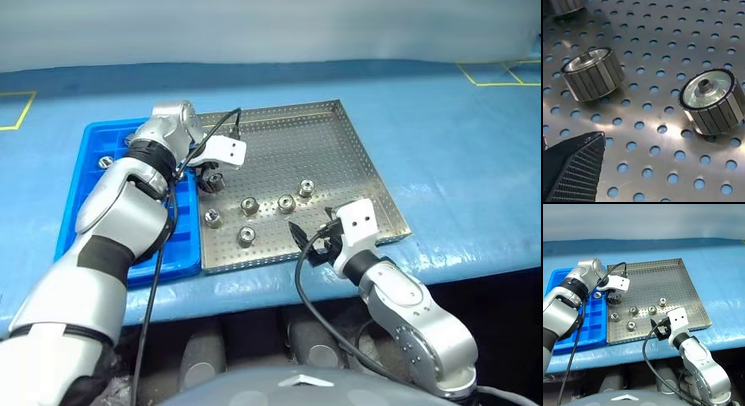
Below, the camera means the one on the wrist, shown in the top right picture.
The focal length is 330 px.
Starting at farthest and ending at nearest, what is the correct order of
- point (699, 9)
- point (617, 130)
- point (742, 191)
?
1. point (699, 9)
2. point (617, 130)
3. point (742, 191)

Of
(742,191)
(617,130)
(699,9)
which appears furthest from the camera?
(699,9)

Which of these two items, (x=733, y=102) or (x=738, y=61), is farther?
(x=738, y=61)

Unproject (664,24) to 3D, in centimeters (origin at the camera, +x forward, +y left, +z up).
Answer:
(29.7, -1.8, 6.8)

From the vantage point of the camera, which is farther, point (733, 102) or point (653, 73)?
point (653, 73)

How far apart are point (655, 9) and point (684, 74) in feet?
0.290

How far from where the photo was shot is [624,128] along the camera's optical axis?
23.2 cm

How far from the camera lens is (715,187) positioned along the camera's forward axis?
19.2 cm

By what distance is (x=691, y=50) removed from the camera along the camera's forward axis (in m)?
0.271

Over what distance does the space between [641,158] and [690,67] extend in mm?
86

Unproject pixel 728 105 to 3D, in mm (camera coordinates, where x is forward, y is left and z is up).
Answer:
(191, -50, -3)

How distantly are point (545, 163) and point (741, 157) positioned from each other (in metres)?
0.151

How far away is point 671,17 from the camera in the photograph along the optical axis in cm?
30.2

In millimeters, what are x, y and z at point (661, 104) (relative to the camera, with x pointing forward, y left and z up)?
(239, -13, -2)

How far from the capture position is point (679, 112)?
0.763ft

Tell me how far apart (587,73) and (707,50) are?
0.103 metres

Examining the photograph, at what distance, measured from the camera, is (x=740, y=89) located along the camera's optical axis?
0.200m

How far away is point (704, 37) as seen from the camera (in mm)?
278

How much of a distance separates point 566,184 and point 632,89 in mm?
185

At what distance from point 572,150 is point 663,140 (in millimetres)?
140

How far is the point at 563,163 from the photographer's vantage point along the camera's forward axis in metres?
0.076

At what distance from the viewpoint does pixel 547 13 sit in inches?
12.60

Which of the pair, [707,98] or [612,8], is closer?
[707,98]
